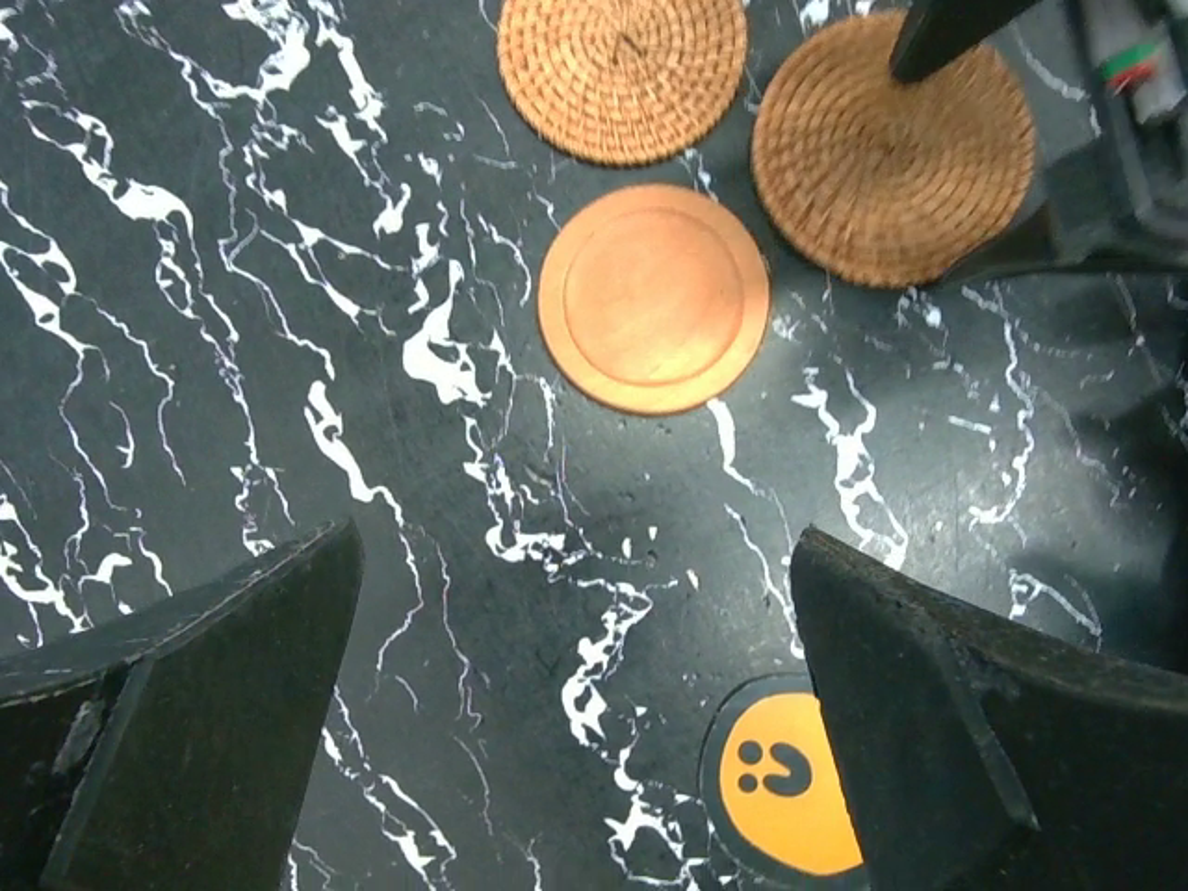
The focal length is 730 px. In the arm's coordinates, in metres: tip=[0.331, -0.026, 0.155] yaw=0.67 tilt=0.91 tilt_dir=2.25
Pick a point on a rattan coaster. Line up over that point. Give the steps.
Rattan coaster: at (884, 177)
Going straight down, the gripper lands at: (584, 510)
Gap right in the picture ≈ 0.115 m
Gap up in the picture ≈ 0.129 m
Picture right, in the arm's axes = (cos(yaw), sin(yaw)) = (cos(0.67), sin(0.67)) = (0.784, 0.621)
Picture up, in the arm's axes = (-sin(yaw), cos(yaw)) = (-0.621, 0.784)
Move = gap right * picture right + gap up * picture up = 0.115 * (0.784, 0.621) + 0.129 * (-0.621, 0.784) = (0.010, 0.173) m
New position = tip + move = (0.331, -0.026) + (0.010, 0.173) = (0.341, 0.147) m
Length of the move = sqrt(0.010^2 + 0.173^2) = 0.173 m
Lined up before moving (within 0.02 m)? 0.173 >= 0.02, so no
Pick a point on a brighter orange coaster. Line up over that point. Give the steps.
Brighter orange coaster: at (654, 307)
Going straight down, the gripper lands at: (584, 510)
Gap right in the picture ≈ 0.027 m
Gap up in the picture ≈ 0.079 m
Picture right, in the arm's axes = (cos(yaw), sin(yaw)) = (cos(0.67), sin(0.67)) = (0.784, 0.621)
Picture up, in the arm's axes = (-sin(yaw), cos(yaw)) = (-0.621, 0.784)
Move = gap right * picture right + gap up * picture up = 0.027 * (0.784, 0.621) + 0.079 * (-0.621, 0.784) = (-0.028, 0.079) m
New position = tip + move = (0.331, -0.026) + (-0.028, 0.079) = (0.303, 0.053) m
Length of the move = sqrt((-0.028)^2 + 0.079^2) = 0.084 m
Lined up before moving (within 0.02 m)? 0.084 >= 0.02, so no
